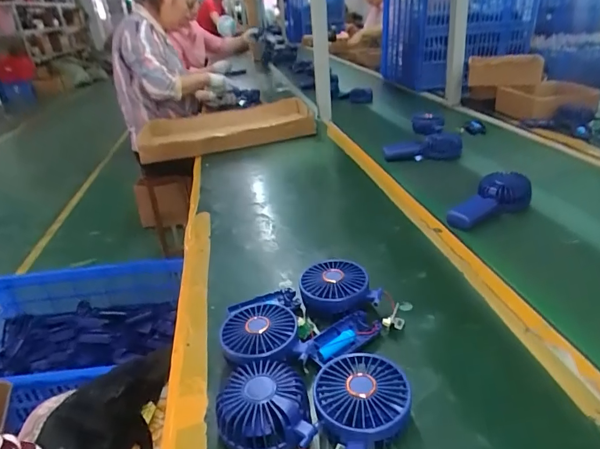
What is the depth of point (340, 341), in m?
0.474
